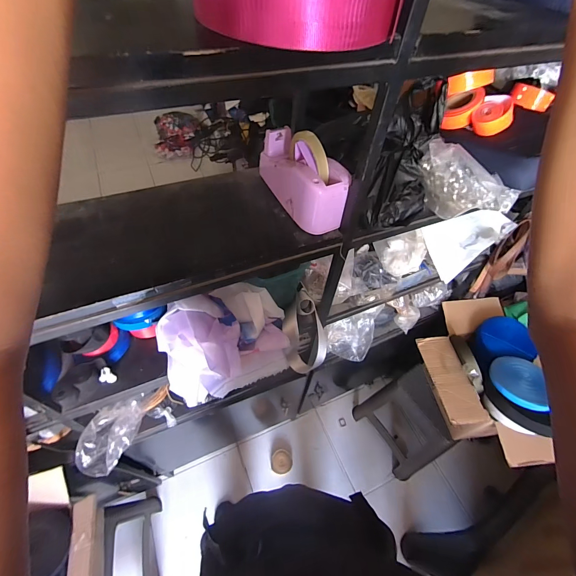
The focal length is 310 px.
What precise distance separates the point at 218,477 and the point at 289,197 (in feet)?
4.203

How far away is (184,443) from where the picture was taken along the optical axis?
4.369ft

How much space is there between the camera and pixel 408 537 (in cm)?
119.8

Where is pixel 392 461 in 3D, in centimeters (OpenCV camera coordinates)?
(46.8, 77.6, 137.5)

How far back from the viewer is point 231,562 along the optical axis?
1.403 feet

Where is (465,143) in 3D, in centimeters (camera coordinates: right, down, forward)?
(29.7, -24.2, 51.6)

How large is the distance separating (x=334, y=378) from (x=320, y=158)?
50.46 inches

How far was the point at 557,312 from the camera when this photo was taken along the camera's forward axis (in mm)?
226

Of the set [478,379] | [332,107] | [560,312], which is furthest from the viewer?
[332,107]

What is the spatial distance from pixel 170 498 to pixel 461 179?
147.3 cm

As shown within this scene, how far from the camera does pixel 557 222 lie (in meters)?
0.207

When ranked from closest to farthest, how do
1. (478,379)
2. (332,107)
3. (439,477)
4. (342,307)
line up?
(342,307) → (478,379) → (332,107) → (439,477)

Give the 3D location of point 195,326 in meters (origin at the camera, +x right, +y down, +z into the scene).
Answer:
(-0.169, 0.069, 0.563)

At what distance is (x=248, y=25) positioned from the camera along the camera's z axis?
0.284 meters

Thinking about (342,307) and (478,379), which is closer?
(342,307)

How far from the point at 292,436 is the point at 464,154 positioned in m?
1.305

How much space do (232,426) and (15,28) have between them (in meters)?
1.491

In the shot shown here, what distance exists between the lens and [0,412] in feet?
0.518

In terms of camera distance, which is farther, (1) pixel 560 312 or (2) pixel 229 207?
(2) pixel 229 207

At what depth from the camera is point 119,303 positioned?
426 mm

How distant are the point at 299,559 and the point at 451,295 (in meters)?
0.923

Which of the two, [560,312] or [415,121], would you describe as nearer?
[560,312]

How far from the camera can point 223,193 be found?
0.569 metres
